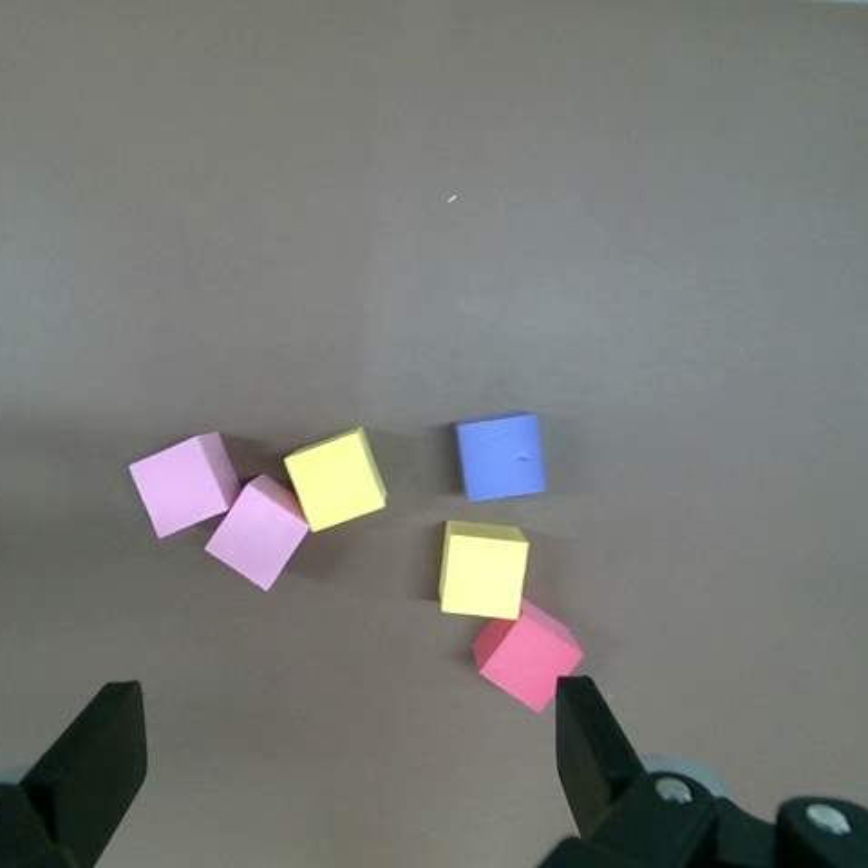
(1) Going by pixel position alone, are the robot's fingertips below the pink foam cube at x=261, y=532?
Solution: Yes.
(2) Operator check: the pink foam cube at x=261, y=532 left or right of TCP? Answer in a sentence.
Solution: The pink foam cube at x=261, y=532 lies to the gripper's left.
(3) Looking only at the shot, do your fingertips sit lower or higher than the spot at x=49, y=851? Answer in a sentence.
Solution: The fingertips are higher in the shot.
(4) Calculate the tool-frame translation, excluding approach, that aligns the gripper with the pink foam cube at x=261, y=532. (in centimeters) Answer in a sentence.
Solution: The in-plane displacement from the gripper axis to the pink foam cube at x=261, y=532 amounts to 9.1 cm to the left and 5.9 cm down.
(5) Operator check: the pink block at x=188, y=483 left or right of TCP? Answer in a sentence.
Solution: The pink block at x=188, y=483 lies to the gripper's left.
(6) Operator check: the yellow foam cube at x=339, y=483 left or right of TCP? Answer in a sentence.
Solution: The yellow foam cube at x=339, y=483 lies to the gripper's left.
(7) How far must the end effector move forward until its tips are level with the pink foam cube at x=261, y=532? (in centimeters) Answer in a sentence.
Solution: Projected onto the approach axis, the distance from the fingertips to the pink foam cube at x=261, y=532 comes to 37.9 cm.
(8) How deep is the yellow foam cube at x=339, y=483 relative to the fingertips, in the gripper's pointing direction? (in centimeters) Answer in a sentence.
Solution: Measured along the approach axis, the fingertips are short of the yellow foam cube at x=339, y=483 by 37.7 cm.
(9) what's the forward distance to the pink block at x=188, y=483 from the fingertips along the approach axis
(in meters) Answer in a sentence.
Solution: Moving straight along its axis, the tool tip reaches the level of the pink block at x=188, y=483 after 0.380 m.
